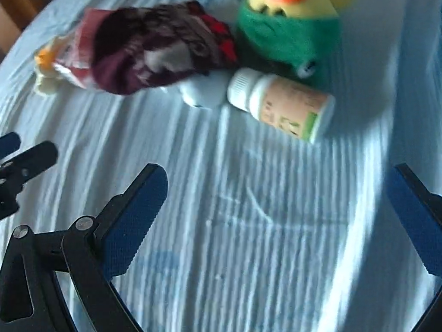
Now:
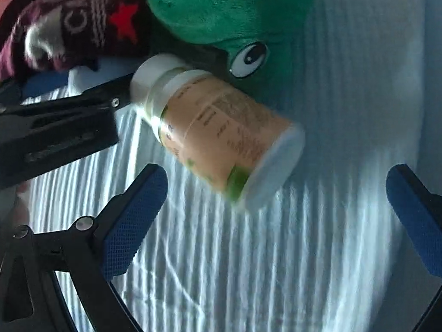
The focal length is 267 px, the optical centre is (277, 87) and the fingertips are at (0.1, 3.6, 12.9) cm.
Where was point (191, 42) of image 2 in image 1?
[273, 59]
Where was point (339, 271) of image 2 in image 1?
[355, 188]
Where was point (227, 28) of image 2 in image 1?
[295, 52]
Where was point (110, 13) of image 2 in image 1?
[219, 44]
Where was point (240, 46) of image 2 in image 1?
[301, 61]
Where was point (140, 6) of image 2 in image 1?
[232, 38]
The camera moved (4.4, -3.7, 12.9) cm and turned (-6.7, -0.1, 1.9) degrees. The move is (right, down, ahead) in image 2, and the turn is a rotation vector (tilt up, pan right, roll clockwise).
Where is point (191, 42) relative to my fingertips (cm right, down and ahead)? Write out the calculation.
Match in image 1: (273, 59)
Lens distortion: small
Without the rotation = (273, 59) rotated by (6.7, 0.1, -1.9) degrees = (272, 27)
Parallax in x = 272 - 191 = 81 px
Pixels from centre = 272 - 277 = -5 px
Depth = (focal length * move right - pixels from centre * move ahead) / parallax = (267 * 4.4 - (-5) * 12.9) / 81 = (1174.8 - (-64.5)) / 81 = 1239.3 / 81 = 15.3 cm
Right of the camera ≈ -5.1 cm
Down from the camera ≈ -2.7 cm
From the fingertips = (right, down, depth) - fingertips = (-5.1, -2.7, 15.3) - (0.1, 3.6, 12.9) = (-5.2, -6.3, 2.4) cm
Is that point where the fingertips would close? no
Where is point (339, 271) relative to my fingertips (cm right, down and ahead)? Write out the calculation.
Match in image 1: (355, 188)
Lens distortion: too large to triangulate
Depth ≈ 11.9 cm
Right of the camera ≈ 3.4 cm
Down from the camera ≈ 10.1 cm
From the fingertips = (right, down, depth) - fingertips = (3.4, 10.1, 11.9) - (0.1, 3.6, 12.9) = (3.3, 6.5, -1.0) cm
Is that point where the fingertips would close? no
